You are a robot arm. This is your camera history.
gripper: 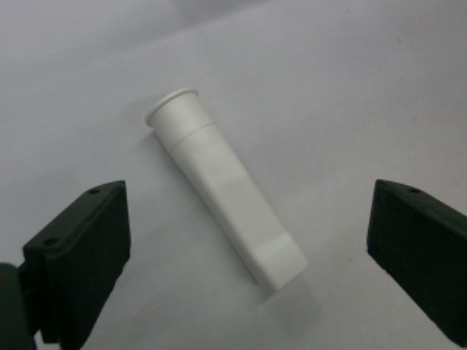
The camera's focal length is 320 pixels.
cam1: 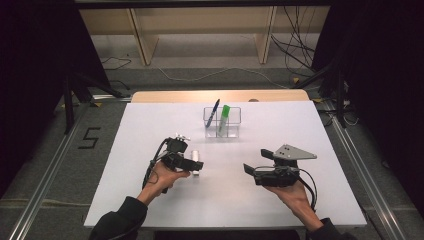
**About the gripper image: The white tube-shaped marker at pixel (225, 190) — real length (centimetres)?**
8.8 centimetres

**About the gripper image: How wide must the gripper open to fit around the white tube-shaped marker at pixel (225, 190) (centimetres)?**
2.1 centimetres

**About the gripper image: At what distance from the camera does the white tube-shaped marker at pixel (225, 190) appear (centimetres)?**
12.6 centimetres

